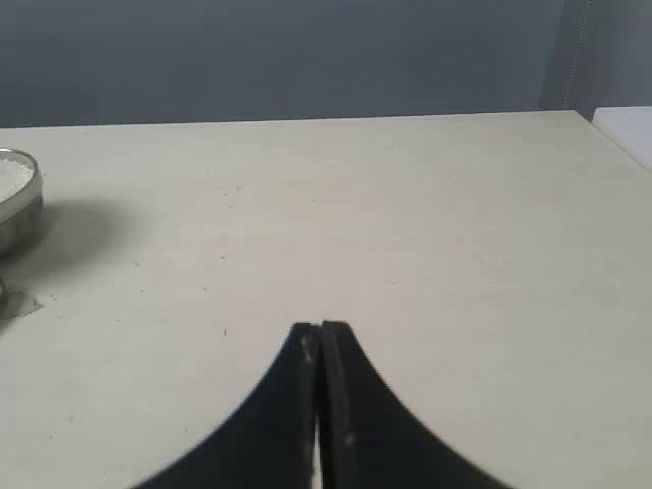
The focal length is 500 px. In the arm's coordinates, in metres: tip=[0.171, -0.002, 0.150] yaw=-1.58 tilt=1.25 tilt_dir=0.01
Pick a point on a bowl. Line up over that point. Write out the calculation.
Bowl: at (21, 211)
Going straight down, the gripper lands: below the image
Gap right in the image ≈ -0.247 m
Gap up in the image ≈ 0.252 m
Image right, in the arm's axes = (cos(yaw), sin(yaw)) = (cos(-1.58), sin(-1.58)) = (-0.009, -1.000)
Image up, in the arm's axes = (-sin(yaw), cos(yaw)) = (1.000, -0.009)
Move = gap right * image right + gap up * image up = -0.247 * (-0.009, -1.000) + 0.252 * (1.000, -0.009) = (0.254, 0.245) m
Target = tip + move = (0.171, -0.002) + (0.254, 0.245) = (0.425, 0.243) m
Distance to move = sqrt(0.254^2 + 0.245^2) = 0.353 m
Lined up before the move (within 0.02 m)? 0.353 >= 0.02, so no
